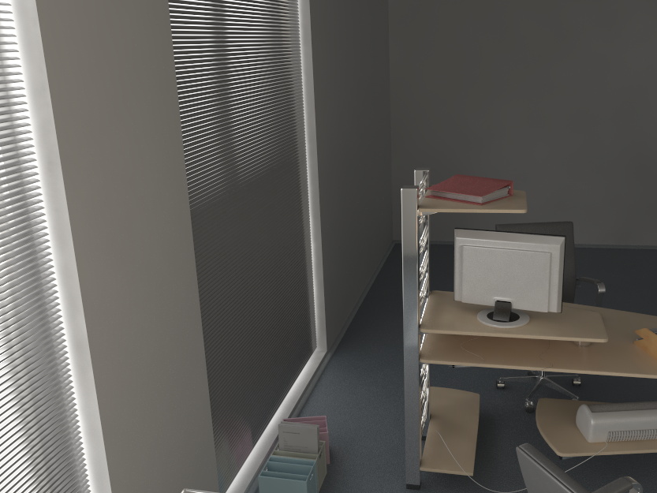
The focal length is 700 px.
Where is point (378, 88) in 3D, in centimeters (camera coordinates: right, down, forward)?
(50, -155, 691)

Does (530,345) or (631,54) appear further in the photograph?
(631,54)

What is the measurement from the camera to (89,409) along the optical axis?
2.24 metres

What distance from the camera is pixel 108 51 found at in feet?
7.34

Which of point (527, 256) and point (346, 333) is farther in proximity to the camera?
point (346, 333)

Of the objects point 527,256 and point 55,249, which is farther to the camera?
point 527,256

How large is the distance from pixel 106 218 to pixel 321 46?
290 cm

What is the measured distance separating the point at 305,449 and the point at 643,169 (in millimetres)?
5189

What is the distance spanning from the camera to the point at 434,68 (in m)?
7.38

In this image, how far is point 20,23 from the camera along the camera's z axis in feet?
6.30

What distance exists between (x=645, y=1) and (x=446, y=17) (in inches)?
73.9

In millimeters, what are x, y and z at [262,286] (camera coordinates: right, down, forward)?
(-372, 226, 3921)

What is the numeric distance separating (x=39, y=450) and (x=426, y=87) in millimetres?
6158

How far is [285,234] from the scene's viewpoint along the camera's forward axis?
4303 millimetres

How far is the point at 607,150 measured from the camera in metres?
7.19

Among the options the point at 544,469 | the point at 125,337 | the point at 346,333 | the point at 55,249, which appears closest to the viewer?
the point at 544,469

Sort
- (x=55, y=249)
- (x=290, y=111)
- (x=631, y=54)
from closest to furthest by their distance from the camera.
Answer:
1. (x=55, y=249)
2. (x=290, y=111)
3. (x=631, y=54)

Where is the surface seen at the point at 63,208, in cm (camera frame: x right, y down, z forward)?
(-78, -11, 205)

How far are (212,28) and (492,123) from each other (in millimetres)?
4780

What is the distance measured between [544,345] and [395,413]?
3.97 feet

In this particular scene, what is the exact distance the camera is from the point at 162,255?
8.59ft

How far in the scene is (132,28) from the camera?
93.5 inches

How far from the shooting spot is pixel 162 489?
105 inches
